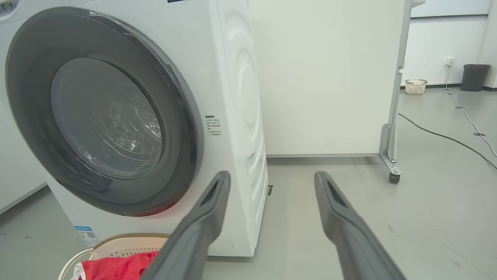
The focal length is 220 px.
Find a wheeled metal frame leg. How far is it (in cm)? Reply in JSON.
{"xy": [395, 174], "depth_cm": 92.4}
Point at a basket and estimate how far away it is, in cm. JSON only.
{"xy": [124, 245], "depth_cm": 60.0}
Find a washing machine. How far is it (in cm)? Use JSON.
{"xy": [126, 75], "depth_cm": 40.7}
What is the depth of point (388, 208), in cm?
81.1
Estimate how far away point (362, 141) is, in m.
1.045
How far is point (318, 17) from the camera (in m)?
0.820
